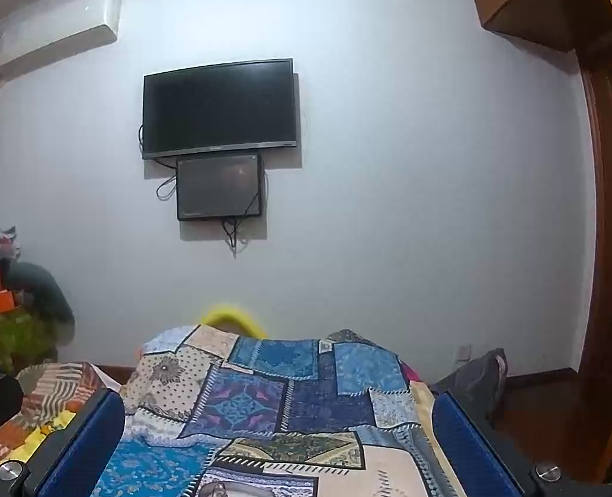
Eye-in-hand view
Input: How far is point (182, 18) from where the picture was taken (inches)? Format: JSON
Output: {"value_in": 62.5}
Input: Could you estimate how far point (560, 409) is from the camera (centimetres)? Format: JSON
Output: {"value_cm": 149.1}
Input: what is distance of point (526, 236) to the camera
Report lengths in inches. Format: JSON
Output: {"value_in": 67.4}
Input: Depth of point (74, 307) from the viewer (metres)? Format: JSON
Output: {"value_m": 1.695}
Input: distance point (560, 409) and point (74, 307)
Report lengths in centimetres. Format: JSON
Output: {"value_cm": 273.7}
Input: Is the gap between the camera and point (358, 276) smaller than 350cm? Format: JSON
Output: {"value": true}
